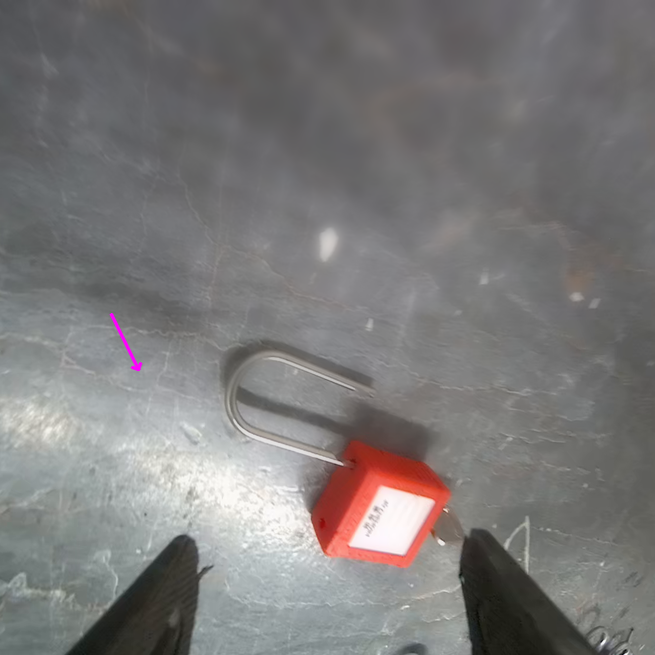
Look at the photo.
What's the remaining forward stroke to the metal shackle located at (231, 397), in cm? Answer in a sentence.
The forward offset of the metal shackle located at (231, 397) from the gripper's fingertips along the gripper's pointing direction is 5.4 cm.
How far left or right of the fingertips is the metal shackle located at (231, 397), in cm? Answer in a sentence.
The lateral offset of the metal shackle located at (231, 397) from the gripper fingertips is 3.3 cm to the left.
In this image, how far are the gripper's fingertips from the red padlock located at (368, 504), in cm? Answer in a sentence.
Measured from the fingertips, the red padlock located at (368, 504) is 6.2 cm away.
